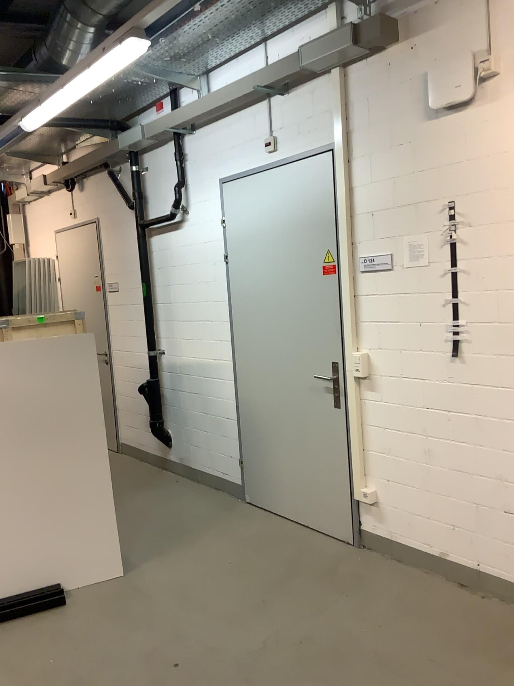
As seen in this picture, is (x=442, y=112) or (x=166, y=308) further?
(x=166, y=308)

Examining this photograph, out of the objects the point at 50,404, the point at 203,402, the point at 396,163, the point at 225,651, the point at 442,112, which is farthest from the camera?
the point at 203,402

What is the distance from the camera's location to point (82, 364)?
3.27m

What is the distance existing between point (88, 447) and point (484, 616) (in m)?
2.20

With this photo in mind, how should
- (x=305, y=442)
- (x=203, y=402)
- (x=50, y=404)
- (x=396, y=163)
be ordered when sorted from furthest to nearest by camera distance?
(x=203, y=402) → (x=305, y=442) → (x=50, y=404) → (x=396, y=163)

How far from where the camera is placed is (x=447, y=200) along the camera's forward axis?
2697 mm

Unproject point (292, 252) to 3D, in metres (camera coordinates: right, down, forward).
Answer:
(0.22, -0.52, 3.53)

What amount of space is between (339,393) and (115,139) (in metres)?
2.83

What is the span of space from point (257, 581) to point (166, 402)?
219cm

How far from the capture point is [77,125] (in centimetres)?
439

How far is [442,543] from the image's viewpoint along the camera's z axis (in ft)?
9.68

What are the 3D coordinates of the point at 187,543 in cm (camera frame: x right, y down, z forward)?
(-43, 130, 354)

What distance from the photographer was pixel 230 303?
409 centimetres

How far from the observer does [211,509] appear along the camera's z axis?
13.4 ft

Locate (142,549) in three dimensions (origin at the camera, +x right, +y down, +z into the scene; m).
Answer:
(-0.70, 1.31, 3.48)

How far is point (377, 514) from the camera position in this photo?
3.25 meters

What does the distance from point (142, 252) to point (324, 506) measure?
8.74 feet

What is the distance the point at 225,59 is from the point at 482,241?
211 centimetres

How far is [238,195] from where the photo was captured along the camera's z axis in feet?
12.7

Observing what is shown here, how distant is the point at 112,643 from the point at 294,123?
2923mm

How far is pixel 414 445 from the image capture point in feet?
9.86

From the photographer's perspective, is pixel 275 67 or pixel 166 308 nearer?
pixel 275 67

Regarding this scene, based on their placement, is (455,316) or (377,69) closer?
(455,316)
